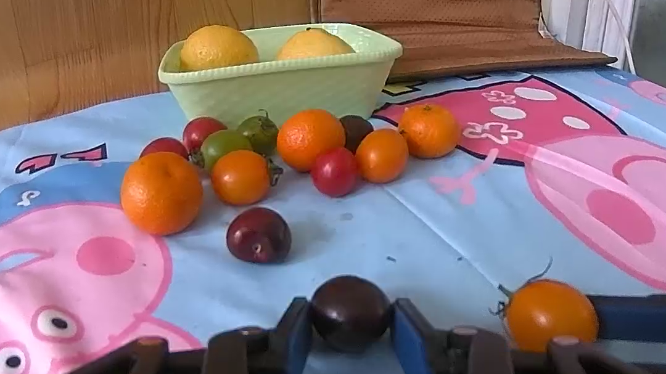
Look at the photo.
Query: which one closer to camera, the dark purple tomato seen at (351, 309) or the small orange seen at (162, 187)?
A: the small orange
B: the dark purple tomato
Result: B
Query: Does a 1.1 centimeters opening suffice to grasp the dark purple tomato seen at (351, 309) across its width?
A: Yes
B: No
Result: B
Query: Find the depth of the pale green basket seen at (340, 84).
A: 30.1 centimeters
B: 20.6 centimeters
Result: A
